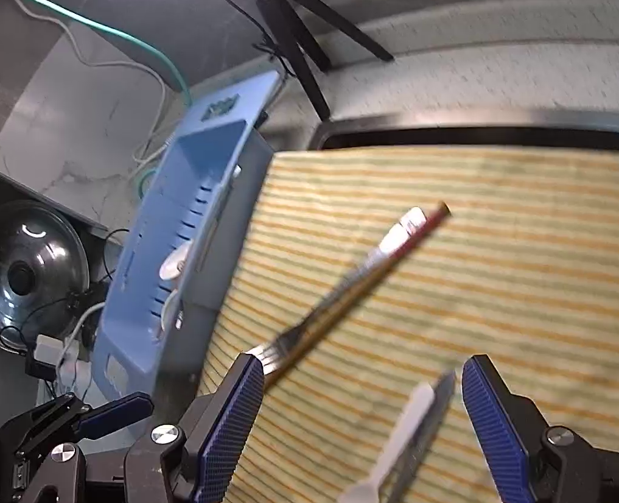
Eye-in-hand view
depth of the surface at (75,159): 56cm.
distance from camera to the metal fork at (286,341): 28cm.
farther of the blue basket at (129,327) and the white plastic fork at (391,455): The blue basket.
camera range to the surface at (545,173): 20cm.
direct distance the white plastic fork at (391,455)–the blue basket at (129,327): 37cm.
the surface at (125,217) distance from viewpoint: 64cm.
